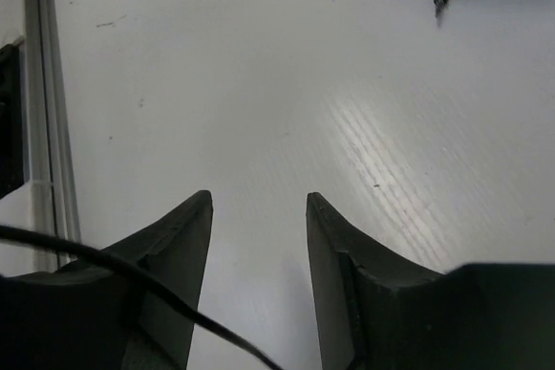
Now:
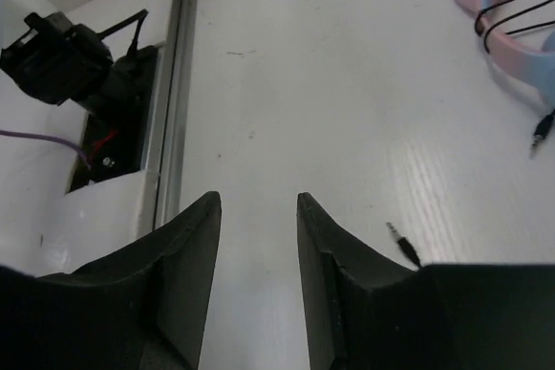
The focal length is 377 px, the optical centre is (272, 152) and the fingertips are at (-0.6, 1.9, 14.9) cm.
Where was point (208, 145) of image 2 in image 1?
[97, 132]
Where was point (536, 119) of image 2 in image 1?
out of view
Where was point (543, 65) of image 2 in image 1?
out of view
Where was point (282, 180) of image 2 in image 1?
[190, 145]
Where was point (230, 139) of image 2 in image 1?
[119, 116]
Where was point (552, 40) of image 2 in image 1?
out of view
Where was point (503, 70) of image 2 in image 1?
out of view
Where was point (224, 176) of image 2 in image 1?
[120, 158]
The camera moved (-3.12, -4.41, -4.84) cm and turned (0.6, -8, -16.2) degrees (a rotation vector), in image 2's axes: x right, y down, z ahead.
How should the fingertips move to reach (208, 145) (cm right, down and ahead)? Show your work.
Same point in image 1: (97, 132)
Lens distortion: small
Corrected for the turn = (97, 132) rotated by (-0.6, 8, 16.2) degrees = (168, 98)
Disparity in y = 98 - 145 = -47 px
Pixels from centre = 98 - 152 = -54 px
Depth = (focal length * move down - pixels from centre * move ahead) / disparity = (377 * (-4.41) - (-54) * (-4.84)) / (-47) = (-1662.57 - 261.36) / (-47) = -1923.93 / (-47) = 40.9 cm
Right of the camera = (x - centre x) * depth / focal length = (208 - 272) * 40.9 / 377 = -6.9 cm
Down from the camera = (y - centre y) * depth / focal length = (145 - 152) * 40.9 / 377 = -0.8 cm
Offset = (right, down, depth) - fingertips = (-6.9, -0.8, 40.9) - (-0.6, 1.9, 14.9) = (-6.3, -2.7, 26.0) cm
Between the fingers? no
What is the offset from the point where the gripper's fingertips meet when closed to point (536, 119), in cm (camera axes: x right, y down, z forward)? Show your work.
Same point in image 1: out of view, so can't triangulate
Depth by eye ~ 27.9 cm
Right of the camera ~ 19.9 cm
Down from the camera ~ -2.4 cm
Offset = (right, down, depth) - fingertips = (19.9, -2.4, 27.9) - (-0.6, 1.9, 14.9) = (20.5, -4.3, 13.0) cm
Between the fingers? no
